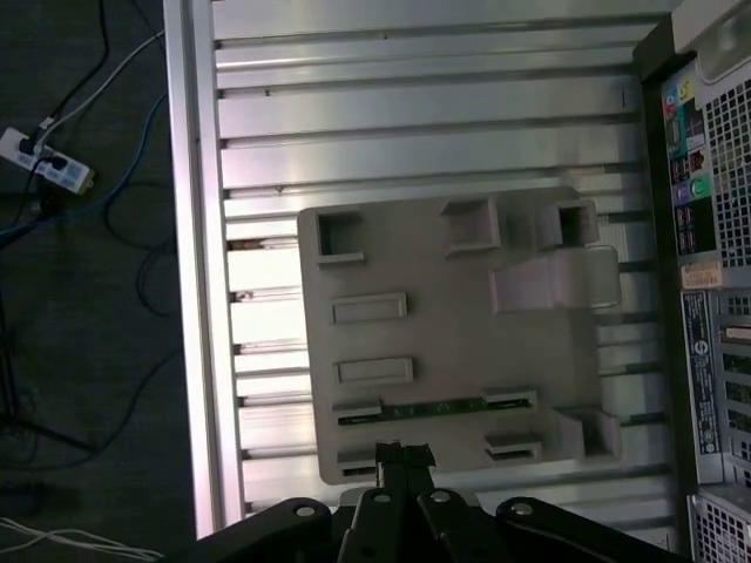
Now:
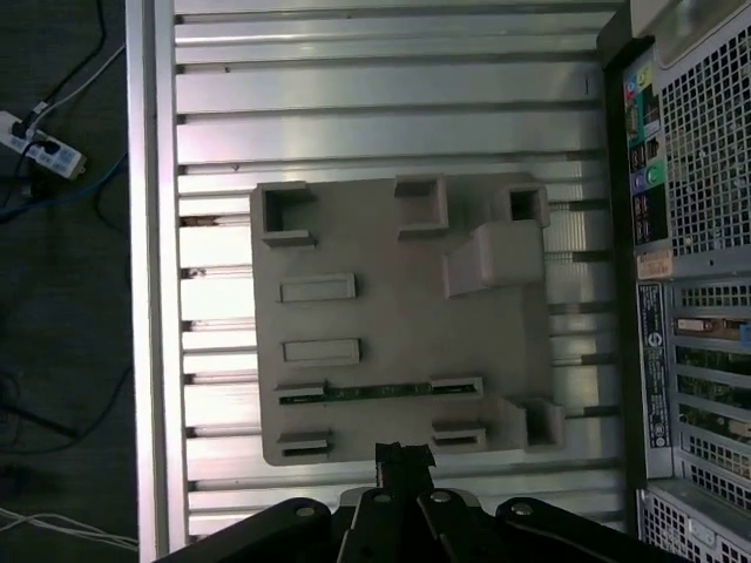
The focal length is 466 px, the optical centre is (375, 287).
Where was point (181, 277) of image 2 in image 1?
[230, 301]
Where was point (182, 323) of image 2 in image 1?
[233, 346]
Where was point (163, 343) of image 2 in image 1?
[215, 366]
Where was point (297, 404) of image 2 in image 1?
[355, 424]
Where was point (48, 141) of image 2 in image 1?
[55, 156]
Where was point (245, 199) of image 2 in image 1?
[291, 222]
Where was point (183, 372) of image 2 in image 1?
[236, 395]
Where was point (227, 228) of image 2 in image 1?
[273, 250]
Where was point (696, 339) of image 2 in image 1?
[743, 347]
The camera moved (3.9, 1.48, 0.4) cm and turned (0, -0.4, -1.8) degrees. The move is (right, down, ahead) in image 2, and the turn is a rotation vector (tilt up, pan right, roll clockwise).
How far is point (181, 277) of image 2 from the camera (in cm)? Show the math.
Same point in image 1: (230, 301)
Lens distortion: small
Without the rotation = (230, 301) rotated by (0, 0.4, 1.8) degrees = (233, 296)
Disparity in x = 233 - 181 = 52 px
Pixels from centre = 233 - 375 = -142 px
Depth = (focal length * move right - pixels from centre * move ahead) / disparity = (466 * 3.9 - (-142) * 0.4) / 52 = (1817.4 - (-56.8)) / 52 = 1874.2 / 52 = 36.0 cm
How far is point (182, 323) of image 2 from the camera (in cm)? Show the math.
Same point in image 1: (233, 346)
Lens distortion: small
Without the rotation = (233, 346) rotated by (0, 0.4, 1.8) degrees = (235, 341)
Disparity in x = 235 - 182 = 53 px
Pixels from centre = 235 - 375 = -140 px
Depth = (focal length * move right - pixels from centre * move ahead) / disparity = (466 * 3.9 - (-140) * 0.4) / 53 = (1817.4 - (-56)) / 53 = 1873.4 / 53 = 35.3 cm
